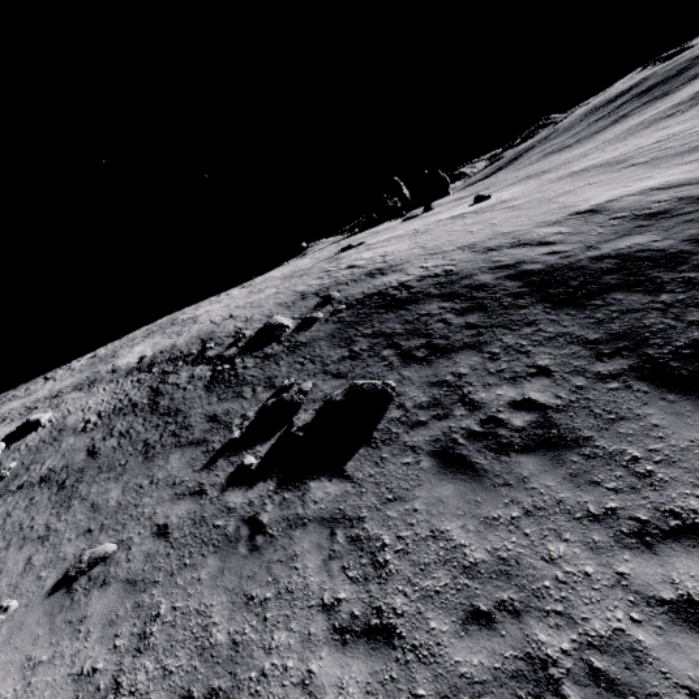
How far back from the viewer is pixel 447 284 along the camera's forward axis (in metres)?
15.2

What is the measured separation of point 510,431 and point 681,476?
2660mm

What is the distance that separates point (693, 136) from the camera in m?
21.8

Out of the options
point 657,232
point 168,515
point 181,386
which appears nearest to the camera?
point 168,515

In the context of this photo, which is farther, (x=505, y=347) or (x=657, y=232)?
(x=657, y=232)

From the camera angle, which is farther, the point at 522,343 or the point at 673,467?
the point at 522,343

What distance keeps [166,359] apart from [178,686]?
16.5 meters

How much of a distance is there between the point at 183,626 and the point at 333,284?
1603cm

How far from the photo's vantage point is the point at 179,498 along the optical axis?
406 inches

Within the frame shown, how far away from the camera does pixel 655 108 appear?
1892 inches

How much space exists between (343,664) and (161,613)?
12.4 feet

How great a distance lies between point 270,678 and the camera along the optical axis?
5866 millimetres

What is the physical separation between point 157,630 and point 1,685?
2.73 m

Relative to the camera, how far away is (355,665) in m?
5.56

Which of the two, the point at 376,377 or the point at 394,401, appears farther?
the point at 376,377

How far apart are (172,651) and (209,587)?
39.6 inches

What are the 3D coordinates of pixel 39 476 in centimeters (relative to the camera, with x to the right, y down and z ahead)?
(-975, 398, 1391)

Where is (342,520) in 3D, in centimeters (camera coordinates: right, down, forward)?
(-11, 310, 777)

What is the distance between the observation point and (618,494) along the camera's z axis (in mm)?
5875

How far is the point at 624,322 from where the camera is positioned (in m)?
9.08

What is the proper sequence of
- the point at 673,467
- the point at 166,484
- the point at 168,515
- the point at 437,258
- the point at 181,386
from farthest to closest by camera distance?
the point at 437,258, the point at 181,386, the point at 166,484, the point at 168,515, the point at 673,467

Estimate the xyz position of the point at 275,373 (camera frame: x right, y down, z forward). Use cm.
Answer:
(-248, 79, 1448)

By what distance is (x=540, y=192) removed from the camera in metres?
25.6
